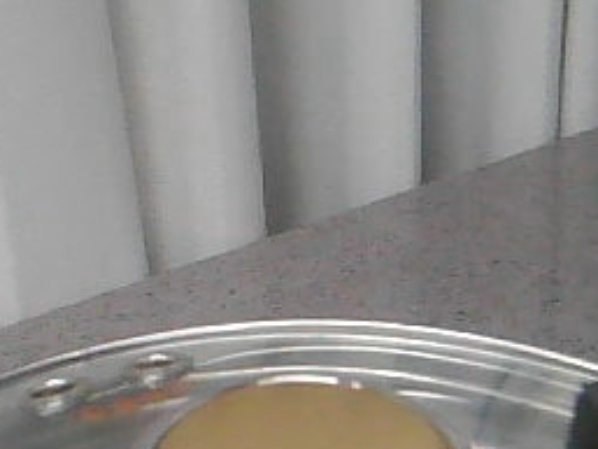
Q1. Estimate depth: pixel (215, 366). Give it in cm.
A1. 26.1

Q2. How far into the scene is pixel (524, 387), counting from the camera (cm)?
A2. 26.0

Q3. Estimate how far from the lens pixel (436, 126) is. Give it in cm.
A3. 72.9

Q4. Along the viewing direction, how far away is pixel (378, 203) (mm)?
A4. 670

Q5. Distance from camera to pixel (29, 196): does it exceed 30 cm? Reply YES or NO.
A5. YES

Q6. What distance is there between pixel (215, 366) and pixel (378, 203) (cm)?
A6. 41.7

